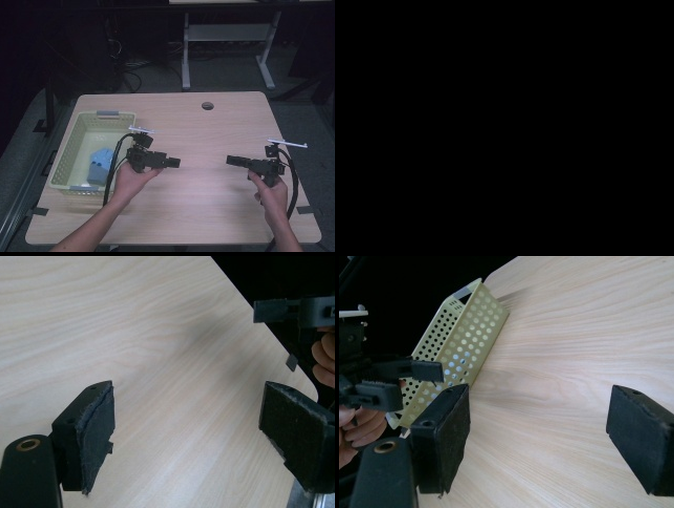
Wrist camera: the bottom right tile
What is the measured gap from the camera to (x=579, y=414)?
216mm

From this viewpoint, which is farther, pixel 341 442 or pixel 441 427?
pixel 341 442

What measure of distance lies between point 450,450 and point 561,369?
0.681ft

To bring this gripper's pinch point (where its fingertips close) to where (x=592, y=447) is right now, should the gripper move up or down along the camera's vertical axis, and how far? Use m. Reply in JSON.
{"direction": "down", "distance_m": 0.047}

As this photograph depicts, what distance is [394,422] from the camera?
1.270ft

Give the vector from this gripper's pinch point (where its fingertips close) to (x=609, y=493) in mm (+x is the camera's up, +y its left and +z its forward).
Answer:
(-74, -62, 52)

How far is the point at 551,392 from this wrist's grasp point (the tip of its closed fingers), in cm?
15.1

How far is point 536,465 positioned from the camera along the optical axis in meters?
0.226

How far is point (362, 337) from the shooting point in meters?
0.270

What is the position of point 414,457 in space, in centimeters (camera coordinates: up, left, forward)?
(-2.2, 2.7, 6.8)

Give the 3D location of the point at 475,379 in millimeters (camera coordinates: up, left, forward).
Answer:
(5, 56, 421)

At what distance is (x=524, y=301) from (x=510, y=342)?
9.1 centimetres

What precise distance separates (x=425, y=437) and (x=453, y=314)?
21.78 inches

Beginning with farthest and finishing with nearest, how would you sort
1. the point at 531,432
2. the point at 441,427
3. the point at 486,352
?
1. the point at 486,352
2. the point at 531,432
3. the point at 441,427

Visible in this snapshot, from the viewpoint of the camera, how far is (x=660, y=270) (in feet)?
0.723

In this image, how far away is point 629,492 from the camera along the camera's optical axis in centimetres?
15.4

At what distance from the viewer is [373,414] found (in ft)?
0.884

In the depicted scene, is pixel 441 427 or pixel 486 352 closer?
pixel 441 427

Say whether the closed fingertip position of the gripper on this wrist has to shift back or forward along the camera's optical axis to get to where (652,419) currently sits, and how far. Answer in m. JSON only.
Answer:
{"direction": "back", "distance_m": 0.043}

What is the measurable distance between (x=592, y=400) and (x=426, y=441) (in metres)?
0.180

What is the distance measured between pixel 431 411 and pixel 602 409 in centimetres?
16.6

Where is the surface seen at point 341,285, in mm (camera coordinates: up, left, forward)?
(349, 599, 847)

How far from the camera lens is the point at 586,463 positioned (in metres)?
0.188

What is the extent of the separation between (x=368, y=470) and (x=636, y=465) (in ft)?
0.270

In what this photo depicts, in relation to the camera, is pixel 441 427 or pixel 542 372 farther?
pixel 542 372

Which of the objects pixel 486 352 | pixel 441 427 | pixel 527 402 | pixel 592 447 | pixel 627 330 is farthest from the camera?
pixel 486 352

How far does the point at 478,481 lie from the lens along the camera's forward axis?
0.282m
